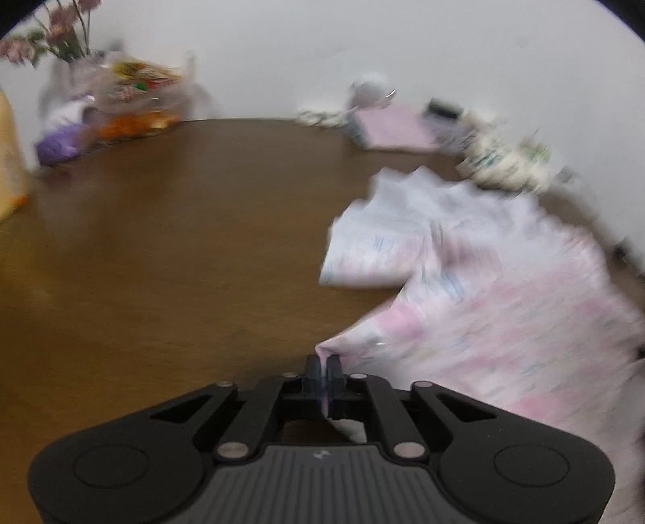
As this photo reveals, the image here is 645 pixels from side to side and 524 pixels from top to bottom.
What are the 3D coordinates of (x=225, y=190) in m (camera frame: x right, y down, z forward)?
(-0.113, -0.119, 0.320)

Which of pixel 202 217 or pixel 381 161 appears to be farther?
pixel 381 161

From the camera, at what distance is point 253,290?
214 millimetres

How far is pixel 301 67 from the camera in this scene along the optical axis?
0.50 meters

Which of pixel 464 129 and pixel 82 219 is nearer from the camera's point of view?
pixel 82 219

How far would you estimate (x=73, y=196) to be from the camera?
0.32 metres

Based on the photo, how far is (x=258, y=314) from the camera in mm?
199

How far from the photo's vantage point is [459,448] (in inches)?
2.27

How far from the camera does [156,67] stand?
41.0cm

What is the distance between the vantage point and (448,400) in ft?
0.28

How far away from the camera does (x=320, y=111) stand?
21.66 inches

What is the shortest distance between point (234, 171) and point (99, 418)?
331 mm

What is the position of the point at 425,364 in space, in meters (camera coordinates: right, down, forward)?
(0.061, 0.042, 0.166)

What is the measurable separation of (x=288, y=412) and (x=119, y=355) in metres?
0.14

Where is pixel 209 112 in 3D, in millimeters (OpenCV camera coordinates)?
(-267, -430, 581)

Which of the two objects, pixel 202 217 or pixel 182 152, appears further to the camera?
pixel 182 152

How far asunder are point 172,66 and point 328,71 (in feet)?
1.10

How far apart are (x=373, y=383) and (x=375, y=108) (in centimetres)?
55.5

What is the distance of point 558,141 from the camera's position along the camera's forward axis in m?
0.50

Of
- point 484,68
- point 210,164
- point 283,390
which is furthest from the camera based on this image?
point 484,68

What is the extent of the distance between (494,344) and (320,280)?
135 mm

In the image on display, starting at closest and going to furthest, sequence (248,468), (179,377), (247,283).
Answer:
(248,468) → (179,377) → (247,283)

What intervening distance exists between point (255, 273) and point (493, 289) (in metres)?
0.19
